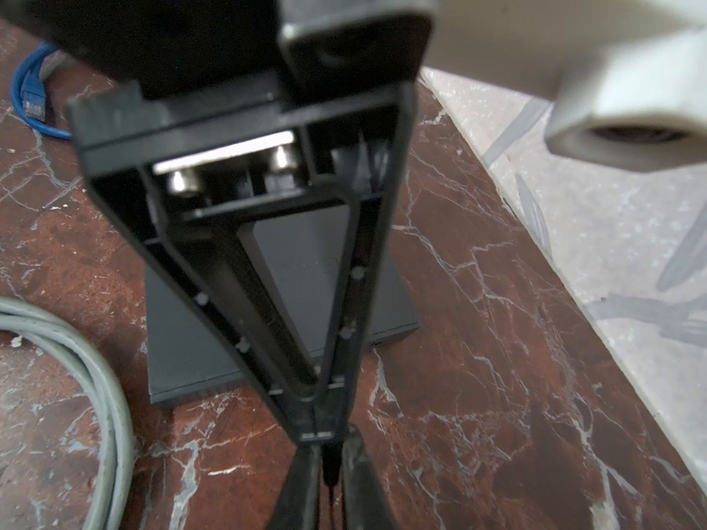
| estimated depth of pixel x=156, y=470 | 0.14 m |
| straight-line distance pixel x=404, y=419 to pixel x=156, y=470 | 0.14 m |
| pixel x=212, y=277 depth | 0.07 m |
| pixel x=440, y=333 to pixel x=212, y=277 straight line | 0.20 m |
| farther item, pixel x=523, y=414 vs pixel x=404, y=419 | pixel x=523, y=414 |
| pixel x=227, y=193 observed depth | 0.06 m |
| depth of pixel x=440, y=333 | 0.24 m |
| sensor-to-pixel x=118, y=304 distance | 0.17 m |
